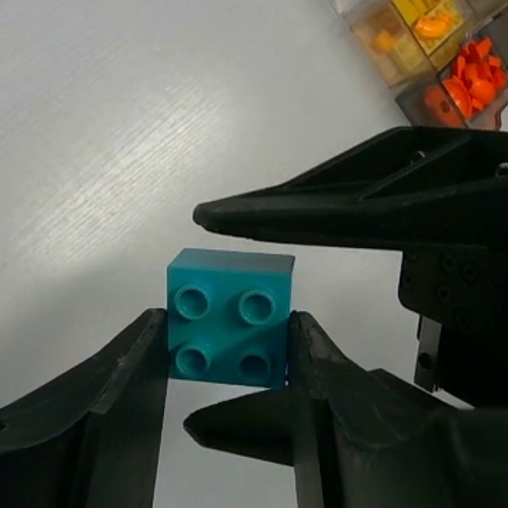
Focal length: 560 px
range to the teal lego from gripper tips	14 mm
